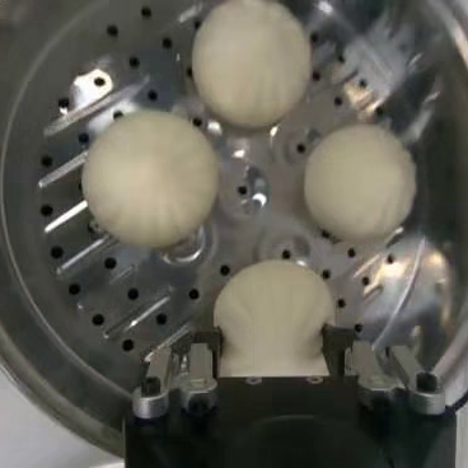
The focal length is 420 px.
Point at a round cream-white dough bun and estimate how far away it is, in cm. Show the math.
Pixel: (151, 164)
Opposite edges: (89, 151), (212, 206)
Span in the image = √((212 − 89)² + (206 − 151)²) = 135 px
True span ≈ 7.1 cm
Distance from the camera = focal length × true span / span in the image = 420 × 7.1 / 135 = 22.1 cm
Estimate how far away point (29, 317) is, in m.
0.217
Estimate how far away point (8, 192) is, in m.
0.229
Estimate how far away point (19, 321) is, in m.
0.202
